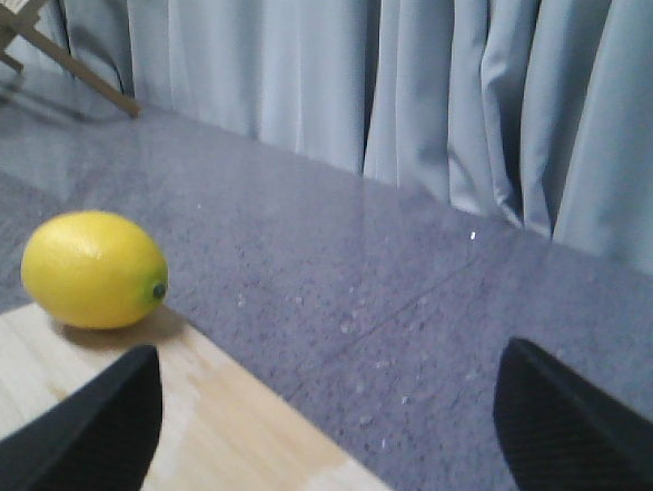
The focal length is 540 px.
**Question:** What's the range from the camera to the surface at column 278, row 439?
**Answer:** 25.2 centimeters, roughly.

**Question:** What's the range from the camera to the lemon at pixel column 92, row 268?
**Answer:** 28.4 centimeters, roughly.

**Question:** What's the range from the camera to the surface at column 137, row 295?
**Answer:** 29.2 centimeters, roughly.

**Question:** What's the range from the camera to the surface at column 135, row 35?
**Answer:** 85.8 centimeters, roughly.

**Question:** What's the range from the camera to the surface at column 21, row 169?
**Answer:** 61.2 centimeters, roughly.

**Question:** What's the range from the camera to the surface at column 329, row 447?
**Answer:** 24.9 centimeters, roughly.

